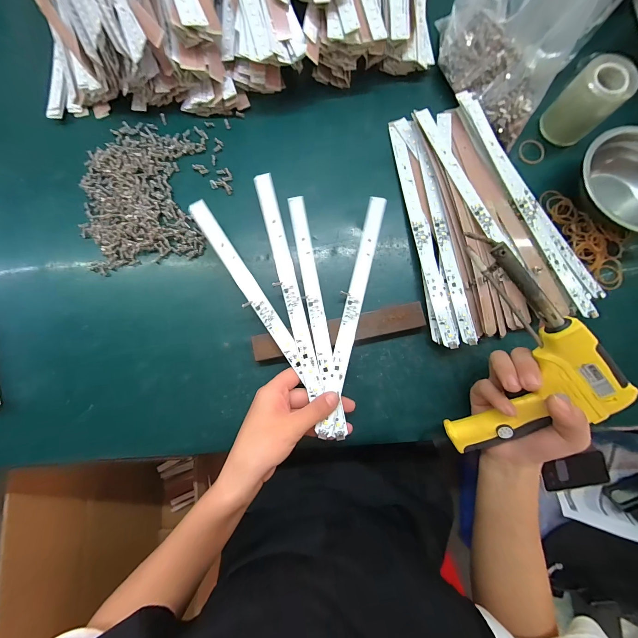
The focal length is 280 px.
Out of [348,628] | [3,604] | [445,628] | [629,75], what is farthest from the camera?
[3,604]

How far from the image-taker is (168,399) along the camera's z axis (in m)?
0.324

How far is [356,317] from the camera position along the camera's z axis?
1.015 feet

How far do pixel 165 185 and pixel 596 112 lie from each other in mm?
524

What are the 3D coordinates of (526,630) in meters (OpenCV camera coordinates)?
(0.206, 0.309, 0.274)

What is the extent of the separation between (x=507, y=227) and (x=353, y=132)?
0.742 ft

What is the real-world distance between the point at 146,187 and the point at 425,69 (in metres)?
0.389

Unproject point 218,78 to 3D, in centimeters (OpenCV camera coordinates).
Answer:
(-12.2, -29.2, 33.5)

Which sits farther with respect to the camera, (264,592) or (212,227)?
(212,227)

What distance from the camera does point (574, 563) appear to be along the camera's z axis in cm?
58.2

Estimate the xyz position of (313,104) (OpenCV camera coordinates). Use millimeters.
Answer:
(-7, -288, 370)

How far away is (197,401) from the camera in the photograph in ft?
1.068

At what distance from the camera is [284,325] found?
303 millimetres

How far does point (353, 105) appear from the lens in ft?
1.207

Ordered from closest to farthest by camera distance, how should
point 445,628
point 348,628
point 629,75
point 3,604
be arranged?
point 348,628 → point 445,628 → point 629,75 → point 3,604

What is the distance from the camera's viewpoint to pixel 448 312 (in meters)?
0.309

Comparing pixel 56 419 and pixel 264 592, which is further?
pixel 56 419

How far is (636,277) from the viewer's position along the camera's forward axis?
1.118ft

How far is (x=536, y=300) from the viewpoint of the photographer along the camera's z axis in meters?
0.229

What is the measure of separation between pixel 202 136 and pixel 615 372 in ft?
1.653

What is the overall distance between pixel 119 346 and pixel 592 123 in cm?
63.4

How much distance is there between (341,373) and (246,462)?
121 millimetres

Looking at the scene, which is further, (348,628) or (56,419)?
(56,419)
